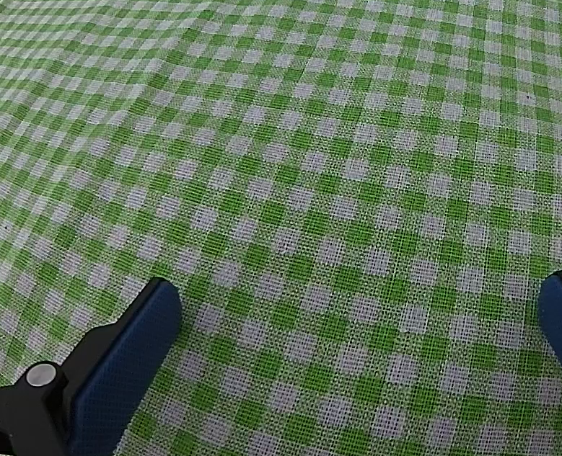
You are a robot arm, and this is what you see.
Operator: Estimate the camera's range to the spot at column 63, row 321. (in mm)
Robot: 132 mm
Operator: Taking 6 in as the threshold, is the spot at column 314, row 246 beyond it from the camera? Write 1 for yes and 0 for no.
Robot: 0
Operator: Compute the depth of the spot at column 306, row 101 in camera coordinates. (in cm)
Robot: 15.7 cm
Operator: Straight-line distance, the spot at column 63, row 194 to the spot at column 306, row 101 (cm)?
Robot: 10.0 cm
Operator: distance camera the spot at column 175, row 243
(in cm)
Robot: 13.9 cm
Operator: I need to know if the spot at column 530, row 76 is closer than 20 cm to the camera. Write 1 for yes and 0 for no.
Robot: 1
